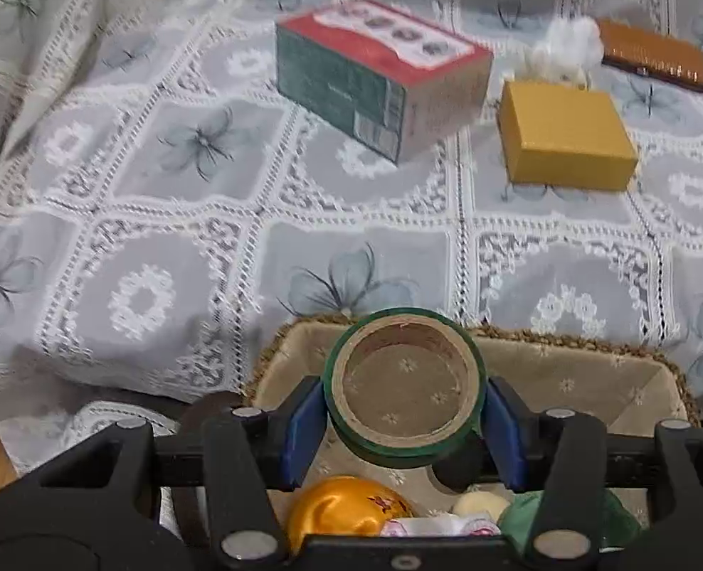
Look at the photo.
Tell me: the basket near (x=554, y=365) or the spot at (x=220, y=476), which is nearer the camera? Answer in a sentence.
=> The nearer one is the spot at (x=220, y=476).
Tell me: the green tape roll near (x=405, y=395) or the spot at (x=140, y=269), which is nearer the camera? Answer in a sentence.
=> The nearer one is the green tape roll near (x=405, y=395).
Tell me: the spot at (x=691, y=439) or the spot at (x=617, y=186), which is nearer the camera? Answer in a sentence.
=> The nearer one is the spot at (x=691, y=439).
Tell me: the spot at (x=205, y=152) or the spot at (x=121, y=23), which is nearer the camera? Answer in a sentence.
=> The nearer one is the spot at (x=205, y=152).
